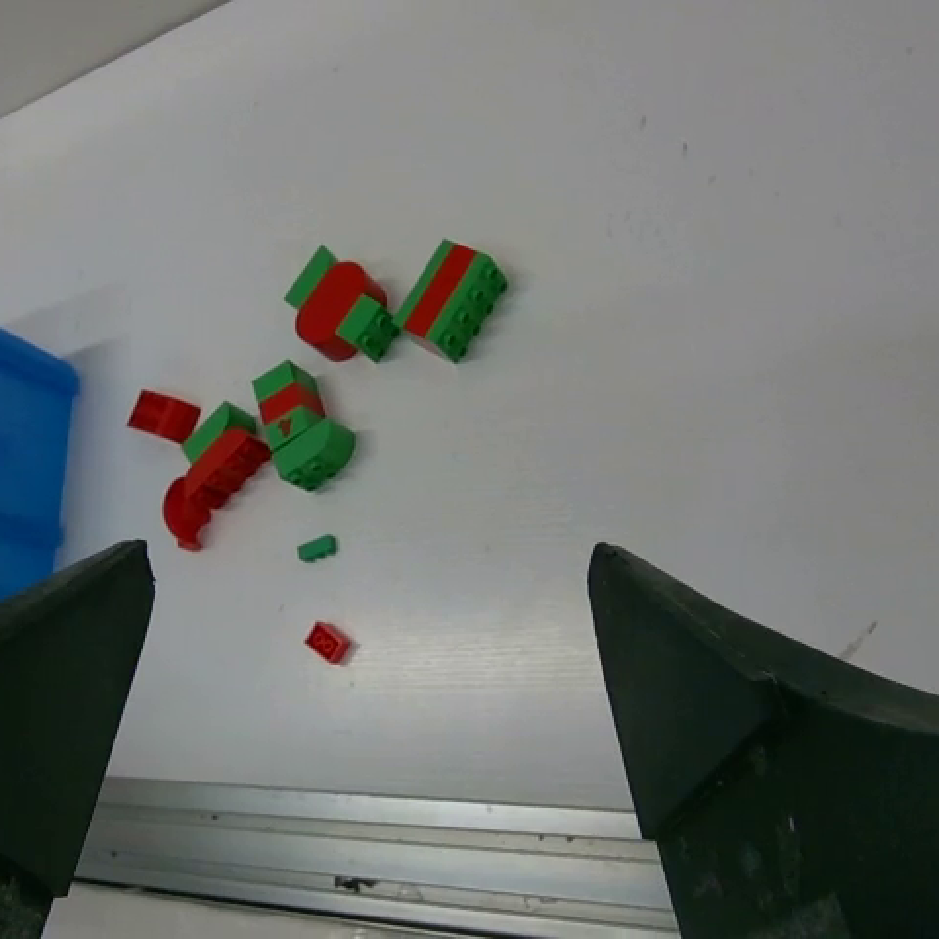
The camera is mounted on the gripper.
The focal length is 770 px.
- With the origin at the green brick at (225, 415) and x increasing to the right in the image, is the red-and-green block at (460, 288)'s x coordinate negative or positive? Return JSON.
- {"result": "positive"}
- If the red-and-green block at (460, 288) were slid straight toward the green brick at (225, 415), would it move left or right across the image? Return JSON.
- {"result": "left"}
